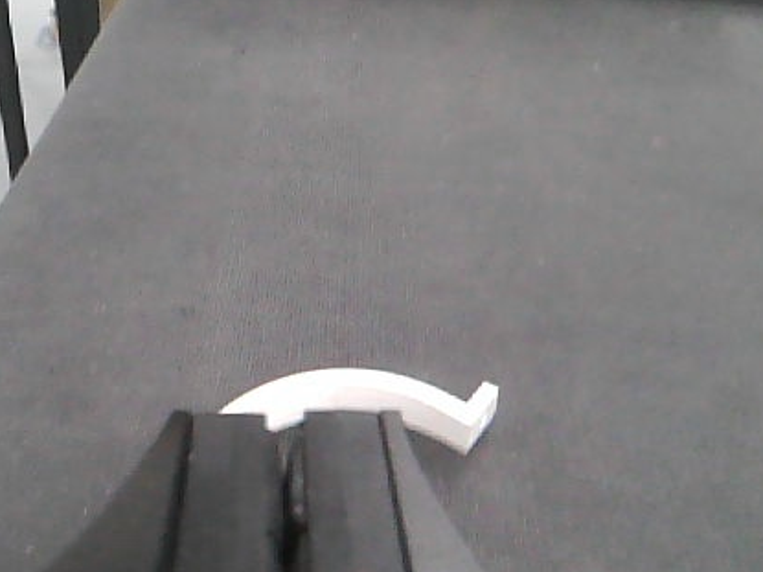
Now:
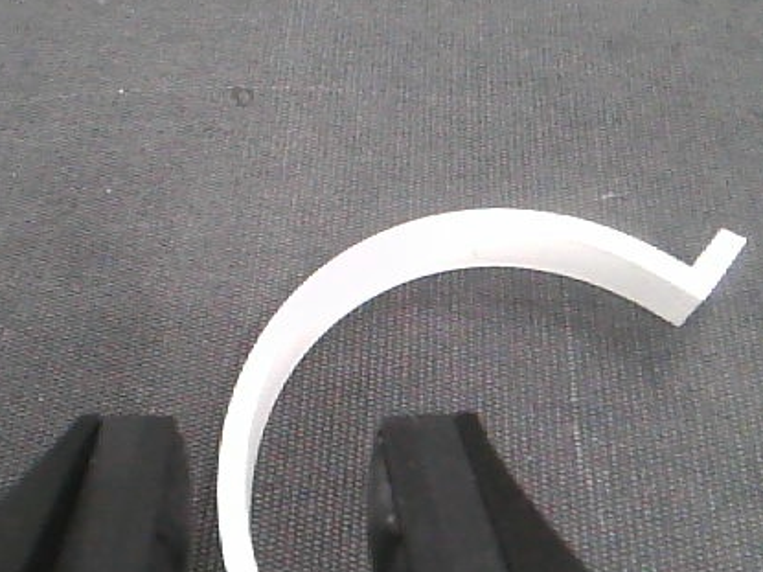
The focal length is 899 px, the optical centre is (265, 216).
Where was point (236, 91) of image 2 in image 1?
[182, 309]
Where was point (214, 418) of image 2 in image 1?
hidden
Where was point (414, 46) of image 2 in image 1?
[304, 286]
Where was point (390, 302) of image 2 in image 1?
[282, 439]
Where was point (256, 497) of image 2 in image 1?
hidden
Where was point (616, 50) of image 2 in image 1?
[434, 291]
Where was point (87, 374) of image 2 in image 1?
[71, 481]
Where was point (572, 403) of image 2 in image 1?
hidden
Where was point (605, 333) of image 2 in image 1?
[421, 456]
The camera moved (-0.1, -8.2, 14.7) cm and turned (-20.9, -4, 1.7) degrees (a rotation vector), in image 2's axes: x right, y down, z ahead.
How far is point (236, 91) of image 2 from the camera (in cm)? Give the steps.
In image 1: (182, 309)
Lens distortion: small
With the camera's turn undone = (182, 309) rotated by (20.9, 4, -1.7) degrees = (242, -23)
Disparity in y = -23 - 91 = -114 px
Pixels from centre = -23 - 216 = -239 px
Depth = (focal length * move down - pixels from centre * move ahead) / disparity = (899 * (-8.2) - (-239) * 14.7) / (-114) = (-7371.8 - (-3513.3)) / (-114) = -3858.5 / (-114) = 33.8 cm
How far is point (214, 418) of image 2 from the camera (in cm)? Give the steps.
In image 1: hidden, so can't triangulate
Depth by eye ~ 27.1 cm
